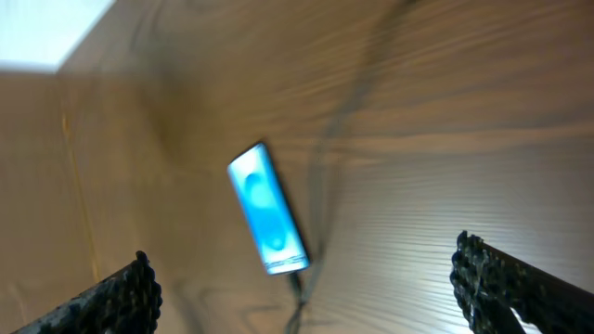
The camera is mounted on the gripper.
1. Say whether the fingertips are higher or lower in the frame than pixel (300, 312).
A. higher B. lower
A
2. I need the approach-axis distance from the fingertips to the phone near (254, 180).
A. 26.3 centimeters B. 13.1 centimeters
A
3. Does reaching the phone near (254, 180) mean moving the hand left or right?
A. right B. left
B
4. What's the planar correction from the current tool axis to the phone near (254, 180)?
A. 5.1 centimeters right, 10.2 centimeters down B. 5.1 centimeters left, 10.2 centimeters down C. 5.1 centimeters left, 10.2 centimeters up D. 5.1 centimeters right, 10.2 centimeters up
B
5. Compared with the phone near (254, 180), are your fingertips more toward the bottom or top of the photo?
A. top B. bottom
B
